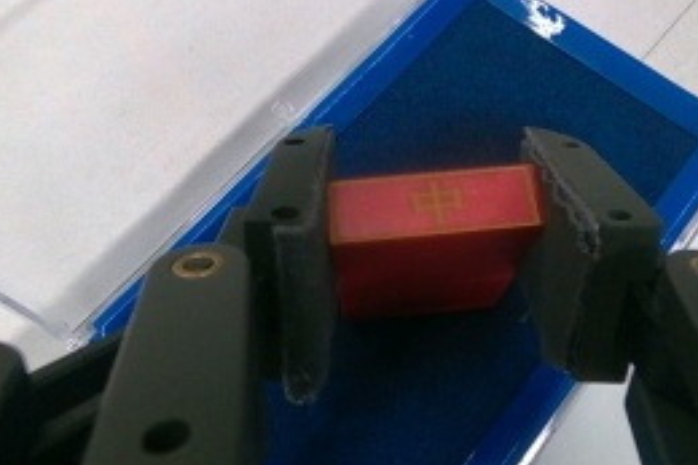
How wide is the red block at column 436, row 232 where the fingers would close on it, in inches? 1.4 inches
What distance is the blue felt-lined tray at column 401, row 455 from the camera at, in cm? 11.1 centimetres
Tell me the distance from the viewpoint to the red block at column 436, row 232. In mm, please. 95 millimetres
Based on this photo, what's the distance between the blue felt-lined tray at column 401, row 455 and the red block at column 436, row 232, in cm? 4.6 centimetres
